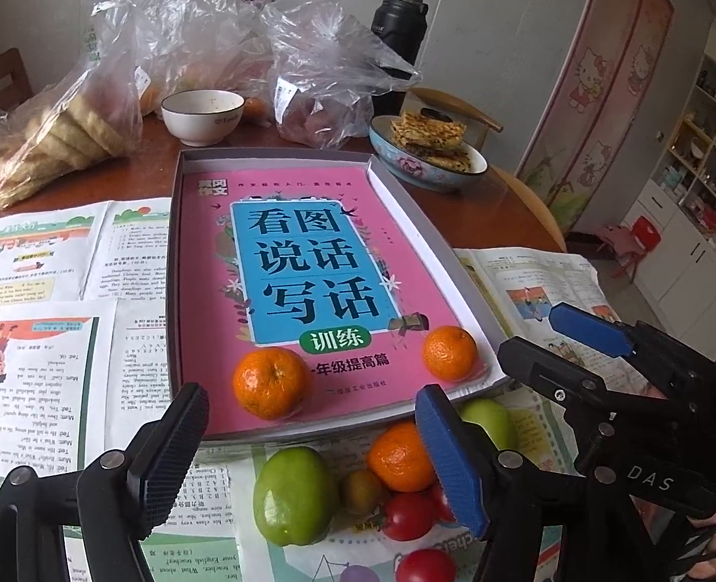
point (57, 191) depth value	28 cm.
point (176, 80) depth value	39 cm.
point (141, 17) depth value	27 cm.
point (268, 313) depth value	24 cm.
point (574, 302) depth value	39 cm.
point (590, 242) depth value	234 cm.
